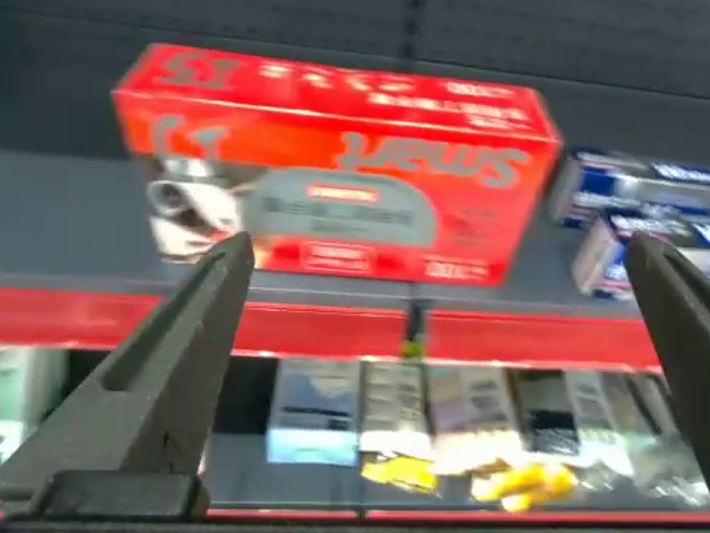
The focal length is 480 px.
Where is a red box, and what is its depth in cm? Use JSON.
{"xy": [376, 169], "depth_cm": 27.8}
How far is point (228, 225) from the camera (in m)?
0.302
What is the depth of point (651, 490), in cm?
73.6
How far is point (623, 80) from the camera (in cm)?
53.3
